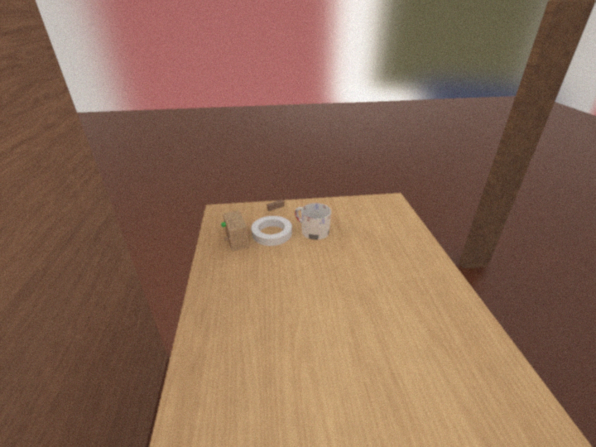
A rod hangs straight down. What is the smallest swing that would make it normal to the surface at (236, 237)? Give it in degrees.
Around 90°.
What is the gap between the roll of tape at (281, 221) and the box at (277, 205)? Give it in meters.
Around 0.065 meters.
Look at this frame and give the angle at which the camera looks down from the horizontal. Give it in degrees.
Around 34°.
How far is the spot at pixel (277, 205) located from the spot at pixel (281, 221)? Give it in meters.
Around 0.113 meters.
